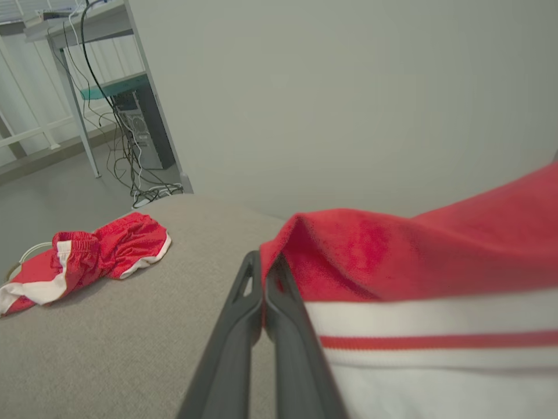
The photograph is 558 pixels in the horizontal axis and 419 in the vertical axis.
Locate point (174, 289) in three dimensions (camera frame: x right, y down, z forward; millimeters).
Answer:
(-136, 103, 355)

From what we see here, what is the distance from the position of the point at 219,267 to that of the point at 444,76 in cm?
44.9

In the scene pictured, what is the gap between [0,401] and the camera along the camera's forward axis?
24.8cm

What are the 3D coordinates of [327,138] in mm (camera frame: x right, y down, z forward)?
(102, -151, 638)

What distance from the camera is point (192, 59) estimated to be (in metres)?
0.753

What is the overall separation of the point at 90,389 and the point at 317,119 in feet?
1.931

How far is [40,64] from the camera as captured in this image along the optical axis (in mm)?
2144

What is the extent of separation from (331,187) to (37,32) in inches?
52.69

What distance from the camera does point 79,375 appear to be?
10.48 inches

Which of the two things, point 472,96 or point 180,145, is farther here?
point 180,145

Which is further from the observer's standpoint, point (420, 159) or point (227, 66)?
point (227, 66)

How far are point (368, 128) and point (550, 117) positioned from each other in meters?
0.263

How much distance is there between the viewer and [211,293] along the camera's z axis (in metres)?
0.343

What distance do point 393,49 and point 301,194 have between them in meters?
0.365

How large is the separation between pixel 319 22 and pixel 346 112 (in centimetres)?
16.3

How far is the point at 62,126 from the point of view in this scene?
238.4cm

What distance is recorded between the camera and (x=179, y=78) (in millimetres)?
812

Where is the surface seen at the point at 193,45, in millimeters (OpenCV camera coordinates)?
(-214, -407, 728)

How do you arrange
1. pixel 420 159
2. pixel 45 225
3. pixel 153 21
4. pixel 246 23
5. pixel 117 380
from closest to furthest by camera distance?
pixel 117 380 < pixel 420 159 < pixel 246 23 < pixel 153 21 < pixel 45 225

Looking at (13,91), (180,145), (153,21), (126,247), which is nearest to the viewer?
(126,247)

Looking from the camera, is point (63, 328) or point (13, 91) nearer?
point (63, 328)

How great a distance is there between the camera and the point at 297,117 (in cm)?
65.8

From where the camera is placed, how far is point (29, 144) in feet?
7.514
